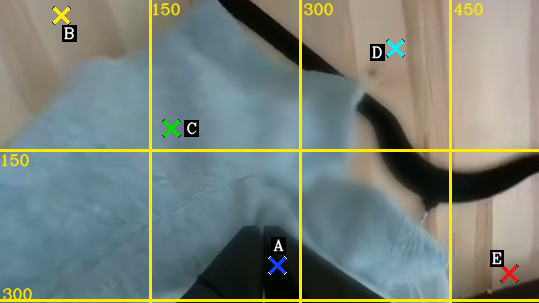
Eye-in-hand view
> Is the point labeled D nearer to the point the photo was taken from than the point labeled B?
no
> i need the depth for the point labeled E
The point labeled E sits about 35.3 centimeters away.
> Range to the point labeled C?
Around 22.7 centimeters.
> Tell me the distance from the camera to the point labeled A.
Maybe 8.4 centimeters.
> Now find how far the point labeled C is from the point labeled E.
Roughly 29.9 centimeters in a straight line.
